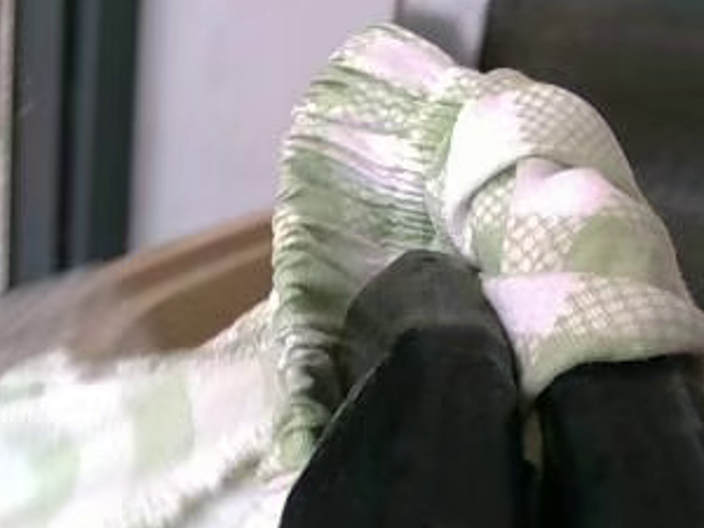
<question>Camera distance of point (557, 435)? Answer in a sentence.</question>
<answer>The range from the camera to point (557, 435) is 66 mm.</answer>
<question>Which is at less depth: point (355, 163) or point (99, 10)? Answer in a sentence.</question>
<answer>Measured from the camera, the closer of point (355, 163) and point (99, 10) is point (355, 163).</answer>
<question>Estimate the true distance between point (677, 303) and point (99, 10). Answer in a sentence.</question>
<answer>The Euclidean distance from point (677, 303) to point (99, 10) measures 802 mm.</answer>
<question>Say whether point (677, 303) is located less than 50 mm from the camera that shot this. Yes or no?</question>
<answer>no</answer>
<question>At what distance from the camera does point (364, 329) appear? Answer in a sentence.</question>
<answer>From where the picture was taken, point (364, 329) is about 89 mm away.</answer>
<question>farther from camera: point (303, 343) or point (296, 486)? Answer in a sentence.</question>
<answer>Comparing point (296, 486) and point (303, 343), the more distant object is point (303, 343).</answer>
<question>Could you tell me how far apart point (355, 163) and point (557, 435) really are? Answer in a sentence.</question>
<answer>In the real scene, point (355, 163) and point (557, 435) are separated by 52 mm, point to point.</answer>
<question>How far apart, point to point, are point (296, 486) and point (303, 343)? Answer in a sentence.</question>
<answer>The actual distance between point (296, 486) and point (303, 343) is close to 35 mm.</answer>
